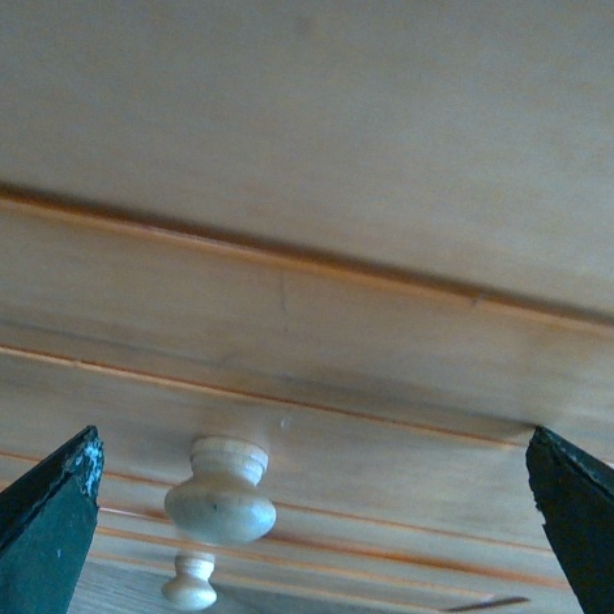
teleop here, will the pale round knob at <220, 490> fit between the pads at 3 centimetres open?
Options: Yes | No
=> Yes
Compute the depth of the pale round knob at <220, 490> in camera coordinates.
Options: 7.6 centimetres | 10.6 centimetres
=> 10.6 centimetres
